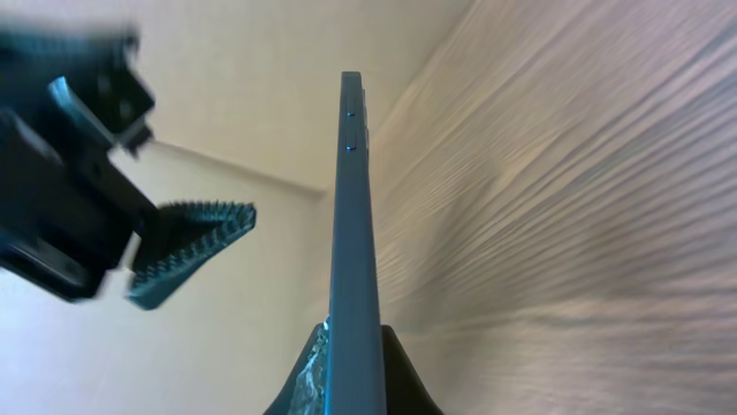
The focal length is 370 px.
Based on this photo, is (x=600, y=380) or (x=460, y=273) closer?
(x=600, y=380)

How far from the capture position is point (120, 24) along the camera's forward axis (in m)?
0.541

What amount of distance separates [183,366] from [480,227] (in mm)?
683

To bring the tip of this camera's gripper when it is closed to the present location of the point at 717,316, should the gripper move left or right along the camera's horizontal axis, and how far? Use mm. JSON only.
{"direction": "right", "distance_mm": 159}

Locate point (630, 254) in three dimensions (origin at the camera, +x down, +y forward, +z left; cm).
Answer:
(2.7, 20.8, -15.0)

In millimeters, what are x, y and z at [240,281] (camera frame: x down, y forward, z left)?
(172, 846, 284)

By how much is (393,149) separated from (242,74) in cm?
28.1

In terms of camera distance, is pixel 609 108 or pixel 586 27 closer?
pixel 609 108

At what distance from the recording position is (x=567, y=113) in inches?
10.79

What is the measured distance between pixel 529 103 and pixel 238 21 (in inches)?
16.28

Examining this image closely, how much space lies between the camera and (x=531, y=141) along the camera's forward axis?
30.2 cm

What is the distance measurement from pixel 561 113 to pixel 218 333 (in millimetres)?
765

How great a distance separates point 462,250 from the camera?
1.171 feet

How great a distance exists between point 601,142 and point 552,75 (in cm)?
8.3

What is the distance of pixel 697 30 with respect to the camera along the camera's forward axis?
0.203 m

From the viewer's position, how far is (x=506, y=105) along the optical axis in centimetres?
34.3

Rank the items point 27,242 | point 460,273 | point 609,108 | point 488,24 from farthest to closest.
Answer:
point 488,24 > point 460,273 > point 609,108 > point 27,242

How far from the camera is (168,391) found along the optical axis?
710 mm

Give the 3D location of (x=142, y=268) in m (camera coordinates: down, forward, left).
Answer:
(0.035, 0.210, 0.126)

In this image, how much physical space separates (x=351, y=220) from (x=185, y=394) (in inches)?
31.70

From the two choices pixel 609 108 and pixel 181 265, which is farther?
pixel 609 108

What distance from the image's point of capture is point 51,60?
0.156 m

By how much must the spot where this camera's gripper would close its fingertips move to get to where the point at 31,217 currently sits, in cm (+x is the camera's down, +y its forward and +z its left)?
(-3.0, 7.6, 15.3)

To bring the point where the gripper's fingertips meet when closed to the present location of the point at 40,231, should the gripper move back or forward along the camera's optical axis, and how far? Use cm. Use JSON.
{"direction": "forward", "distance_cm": 7.9}

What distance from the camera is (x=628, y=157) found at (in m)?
0.223

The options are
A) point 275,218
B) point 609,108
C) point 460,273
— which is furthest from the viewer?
point 275,218

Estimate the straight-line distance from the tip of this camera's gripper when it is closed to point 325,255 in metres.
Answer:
0.711
